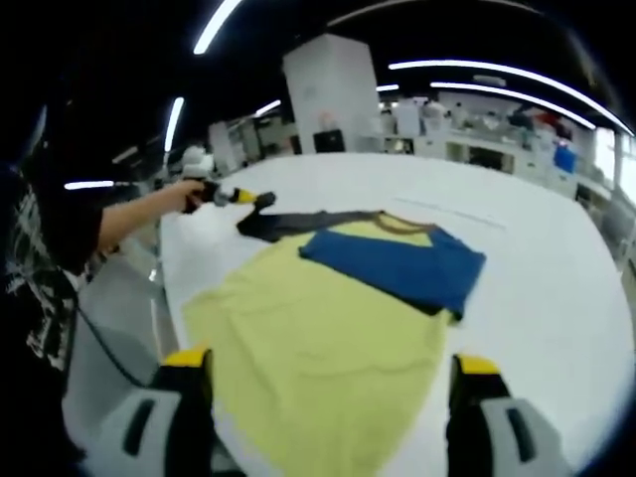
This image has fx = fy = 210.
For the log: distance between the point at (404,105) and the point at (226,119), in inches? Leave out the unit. 176.8
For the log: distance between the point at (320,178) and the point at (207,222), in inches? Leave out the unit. 18.7
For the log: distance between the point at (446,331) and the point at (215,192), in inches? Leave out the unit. 18.4
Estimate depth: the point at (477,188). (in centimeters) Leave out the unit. 52.6
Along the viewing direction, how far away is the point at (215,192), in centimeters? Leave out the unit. 37.7
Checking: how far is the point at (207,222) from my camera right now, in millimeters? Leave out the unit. 663
